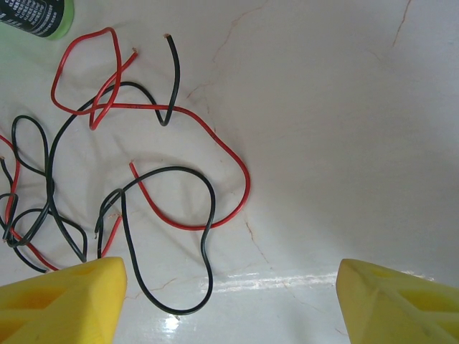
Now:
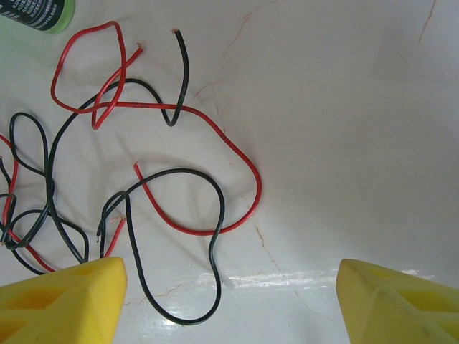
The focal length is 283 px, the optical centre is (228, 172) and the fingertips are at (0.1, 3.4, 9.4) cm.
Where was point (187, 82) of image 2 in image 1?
[179, 84]
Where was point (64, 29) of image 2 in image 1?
[64, 35]
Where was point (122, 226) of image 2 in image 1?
[119, 222]
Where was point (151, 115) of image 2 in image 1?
[146, 116]
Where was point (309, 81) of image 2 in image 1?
[294, 82]
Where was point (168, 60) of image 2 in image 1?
[161, 64]
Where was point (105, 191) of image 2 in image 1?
[103, 189]
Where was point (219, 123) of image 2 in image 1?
[210, 123]
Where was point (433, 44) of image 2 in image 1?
[406, 46]
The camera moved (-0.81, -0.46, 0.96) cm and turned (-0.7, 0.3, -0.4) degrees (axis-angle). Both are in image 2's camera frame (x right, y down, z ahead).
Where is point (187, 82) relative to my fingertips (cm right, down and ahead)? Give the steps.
Same point in image 1: (179, 84)
Lens distortion: small
Without the rotation = (179, 84) rotated by (0.7, -0.3, 0.4) degrees = (178, 80)
Disparity in x = 178 - 187 = -9 px, too small to triangulate
Estimated depth ≈ 17.5 cm
Right of the camera = (x - centre x) · depth / focal length = (187 - 228) · 17.5 / 283 = -2.5 cm
Down from the camera = (y - centre y) · depth / focal length = (82 - 172) · 17.5 / 283 = -5.6 cm
Offset = (right, down, depth) - fingertips = (-2.5, -5.6, 17.5) - (0.1, 3.4, 9.4) = (-2.6, -9.0, 8.1) cm
Would the fingertips close on that exact spot? no
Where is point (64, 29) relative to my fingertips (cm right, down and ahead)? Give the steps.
Same point in image 1: (64, 35)
Lens distortion: small
Without the rotation = (64, 35) rotated by (0.7, -0.3, 0.4) degrees = (62, 29)
Disparity in x = 62 - 64 = -2 px, too small to triangulate
Estimated depth ≈ 24.7 cm
Right of the camera ≈ -14.5 cm
Down from the camera ≈ -12.7 cm
Offset = (right, down, depth) - fingertips = (-14.5, -12.7, 24.7) - (0.1, 3.4, 9.4) = (-14.6, -16.1, 15.3) cm
Would the fingertips close on that exact spot? no
